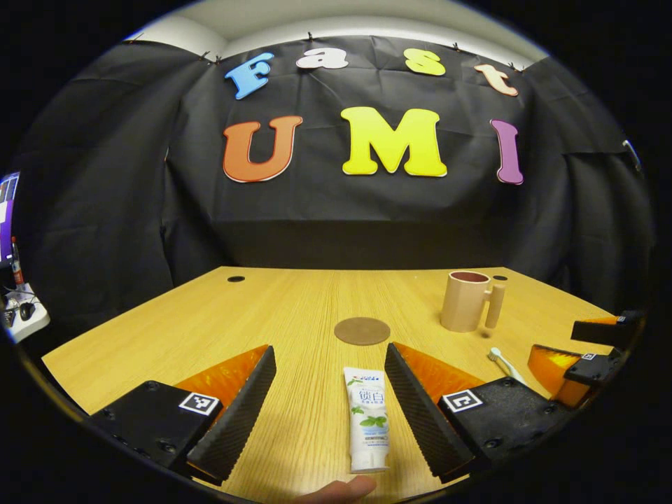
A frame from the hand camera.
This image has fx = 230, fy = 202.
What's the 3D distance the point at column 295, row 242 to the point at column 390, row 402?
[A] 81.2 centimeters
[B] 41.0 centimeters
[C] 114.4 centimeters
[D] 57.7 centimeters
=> D
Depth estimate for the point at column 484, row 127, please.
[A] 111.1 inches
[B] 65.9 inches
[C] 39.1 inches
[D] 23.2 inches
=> D
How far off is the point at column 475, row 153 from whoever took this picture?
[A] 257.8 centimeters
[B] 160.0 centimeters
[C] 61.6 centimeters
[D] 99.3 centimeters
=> C
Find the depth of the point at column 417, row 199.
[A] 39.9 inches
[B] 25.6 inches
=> B
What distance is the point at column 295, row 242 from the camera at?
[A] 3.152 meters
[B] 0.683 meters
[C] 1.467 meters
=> B
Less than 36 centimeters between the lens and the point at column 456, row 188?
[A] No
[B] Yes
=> A
